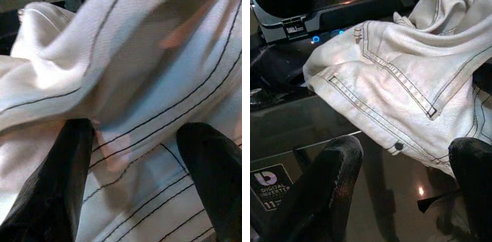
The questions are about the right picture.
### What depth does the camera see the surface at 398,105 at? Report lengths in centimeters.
19.4 centimeters

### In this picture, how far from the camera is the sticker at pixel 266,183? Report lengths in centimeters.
26.7 centimeters

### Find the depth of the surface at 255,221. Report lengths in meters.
0.292 meters

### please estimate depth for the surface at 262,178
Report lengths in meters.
0.263 meters

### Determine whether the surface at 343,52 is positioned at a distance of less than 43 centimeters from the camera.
yes

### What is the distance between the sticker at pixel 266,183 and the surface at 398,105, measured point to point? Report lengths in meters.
0.184 meters

